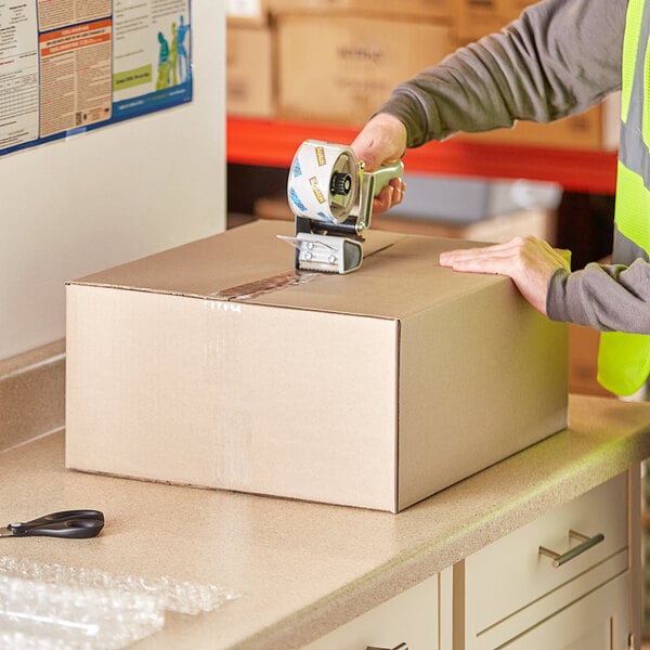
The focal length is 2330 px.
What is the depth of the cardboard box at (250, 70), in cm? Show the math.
Edge pixels: (249, 26), (249, 116)
True size ≈ 21.2 cm
Size in the image = 116 - 26 = 90 px
Distance from the camera = focal length · true size / size in the image = 2330 · 21.2 / 90 = 548.8 cm
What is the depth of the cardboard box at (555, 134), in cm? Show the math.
Edge pixels: (459, 138), (619, 95)
True size ≈ 35.7 cm
Size in the image = √((619 - 459)² + (138 - 95)²) = 166 px
Distance from the camera = focal length · true size / size in the image = 2330 · 35.7 / 166 = 501.1 cm
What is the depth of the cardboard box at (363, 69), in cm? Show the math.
Edge pixels: (276, 38), (451, 49)
True size ≈ 40.1 cm
Size in the image = √((451 - 276)² + (49 - 38)²) = 175 px
Distance from the camera = focal length · true size / size in the image = 2330 · 40.1 / 175 = 533.9 cm
